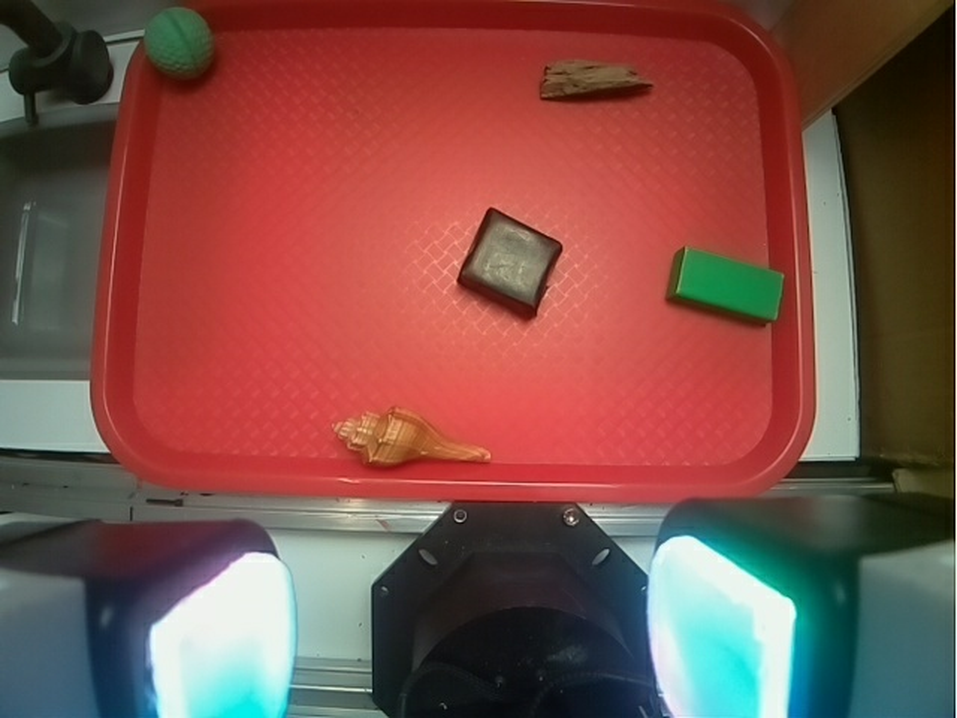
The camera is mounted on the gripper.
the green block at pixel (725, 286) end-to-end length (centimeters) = 6
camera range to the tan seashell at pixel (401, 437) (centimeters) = 26
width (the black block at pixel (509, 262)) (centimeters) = 5
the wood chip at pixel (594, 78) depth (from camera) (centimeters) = 29
